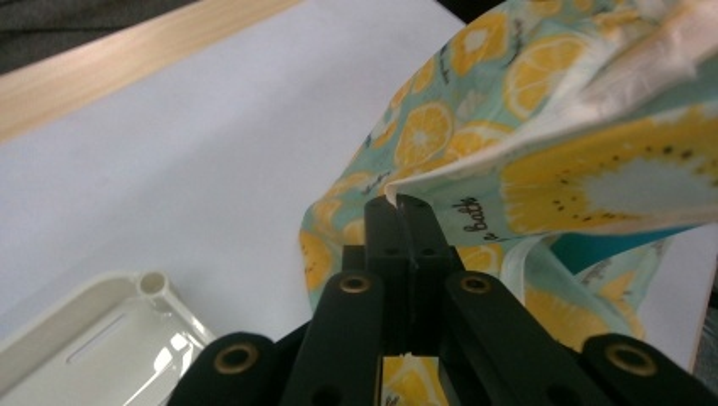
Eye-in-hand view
depth at the spot at pixel [287, 170]: 12in
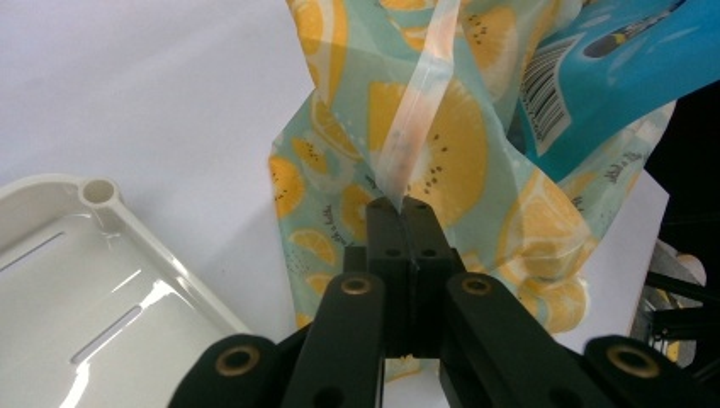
depth at the spot at pixel [219, 38]: 11in
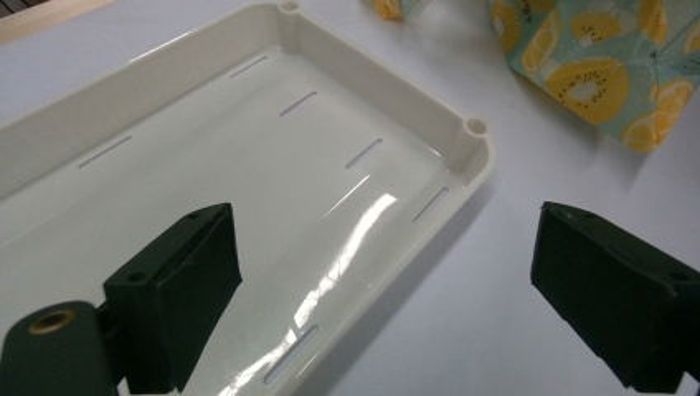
depth at the spot at pixel [492, 319]: 8in
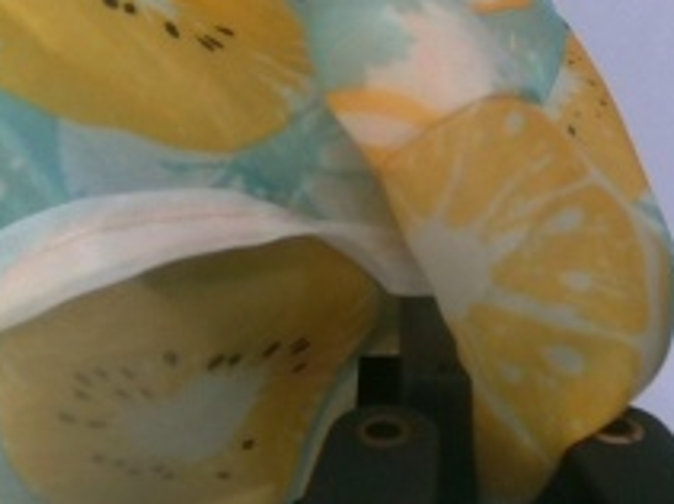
depth at the spot at pixel [570, 502]: 3in
